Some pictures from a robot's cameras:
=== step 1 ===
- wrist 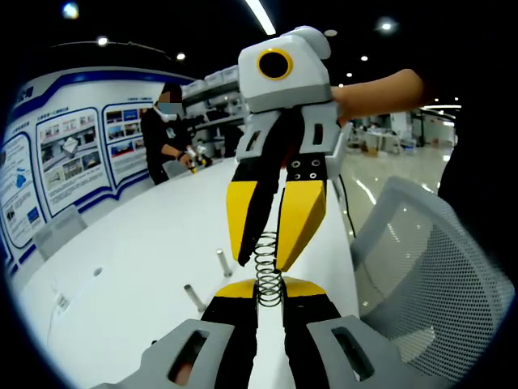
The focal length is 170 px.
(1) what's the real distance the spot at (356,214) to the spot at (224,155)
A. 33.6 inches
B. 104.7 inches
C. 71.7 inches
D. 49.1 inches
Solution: C. 71.7 inches
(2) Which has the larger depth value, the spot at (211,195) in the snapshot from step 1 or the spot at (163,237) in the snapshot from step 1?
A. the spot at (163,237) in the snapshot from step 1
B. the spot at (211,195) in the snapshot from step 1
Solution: B. the spot at (211,195) in the snapshot from step 1
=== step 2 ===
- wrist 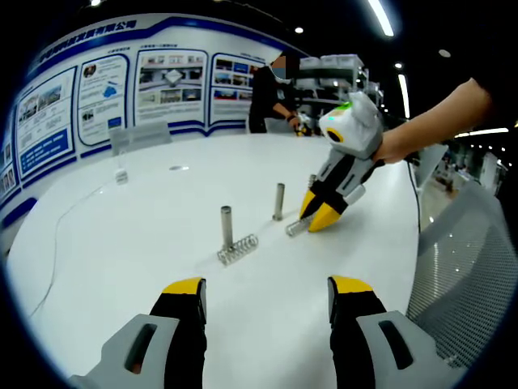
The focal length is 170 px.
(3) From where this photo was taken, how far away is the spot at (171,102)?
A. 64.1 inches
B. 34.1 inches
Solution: A. 64.1 inches
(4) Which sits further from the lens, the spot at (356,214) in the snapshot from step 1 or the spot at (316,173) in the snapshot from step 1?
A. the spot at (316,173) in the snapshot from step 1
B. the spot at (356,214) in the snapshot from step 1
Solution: B. the spot at (356,214) in the snapshot from step 1
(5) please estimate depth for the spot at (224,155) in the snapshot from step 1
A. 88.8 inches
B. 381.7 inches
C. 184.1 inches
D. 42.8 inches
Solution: A. 88.8 inches
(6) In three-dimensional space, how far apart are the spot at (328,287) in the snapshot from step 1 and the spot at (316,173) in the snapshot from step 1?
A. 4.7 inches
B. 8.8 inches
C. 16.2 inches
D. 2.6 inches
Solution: B. 8.8 inches
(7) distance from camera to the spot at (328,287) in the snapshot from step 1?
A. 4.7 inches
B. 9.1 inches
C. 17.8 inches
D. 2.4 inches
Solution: B. 9.1 inches
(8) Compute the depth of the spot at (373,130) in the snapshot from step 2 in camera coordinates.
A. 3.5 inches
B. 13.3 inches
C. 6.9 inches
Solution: C. 6.9 inches
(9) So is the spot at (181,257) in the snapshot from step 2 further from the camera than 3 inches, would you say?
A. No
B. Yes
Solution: B. Yes
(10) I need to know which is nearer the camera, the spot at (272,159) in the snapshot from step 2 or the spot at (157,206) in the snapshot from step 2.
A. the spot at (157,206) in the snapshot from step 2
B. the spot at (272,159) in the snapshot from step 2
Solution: A. the spot at (157,206) in the snapshot from step 2
